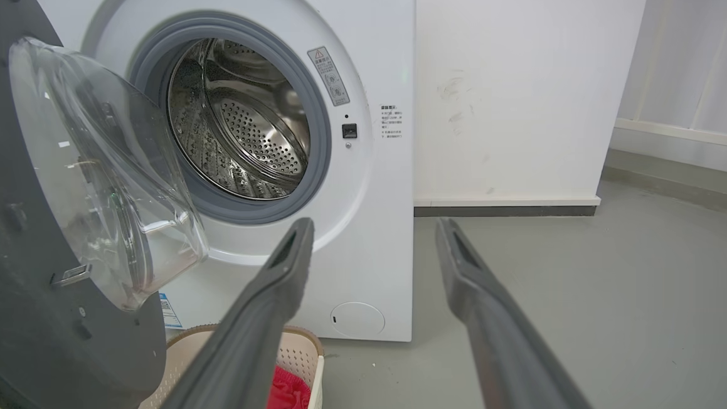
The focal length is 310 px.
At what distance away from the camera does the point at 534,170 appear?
1.040 m

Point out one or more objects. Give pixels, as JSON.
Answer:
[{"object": "door", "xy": [95, 175]}]

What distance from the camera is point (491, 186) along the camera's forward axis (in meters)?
1.083

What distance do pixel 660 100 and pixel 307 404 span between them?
1.786 metres

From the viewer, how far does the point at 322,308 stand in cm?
63.2

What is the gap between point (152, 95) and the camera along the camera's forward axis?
516 mm

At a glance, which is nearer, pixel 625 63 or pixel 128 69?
pixel 128 69

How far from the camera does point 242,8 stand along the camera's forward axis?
413 mm

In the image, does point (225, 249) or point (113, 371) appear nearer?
point (113, 371)

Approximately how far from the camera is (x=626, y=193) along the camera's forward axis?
1.208 m

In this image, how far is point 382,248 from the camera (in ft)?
1.790

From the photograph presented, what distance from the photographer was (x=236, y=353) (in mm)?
67

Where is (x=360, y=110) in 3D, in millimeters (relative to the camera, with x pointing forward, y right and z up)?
(457, -5, 137)

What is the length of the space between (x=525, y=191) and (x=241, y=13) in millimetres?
1004

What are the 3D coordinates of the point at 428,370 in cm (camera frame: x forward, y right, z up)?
(62.6, 13.1, -34.1)

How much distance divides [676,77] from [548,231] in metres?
0.955

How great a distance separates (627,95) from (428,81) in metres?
1.013

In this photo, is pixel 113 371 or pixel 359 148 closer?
pixel 113 371
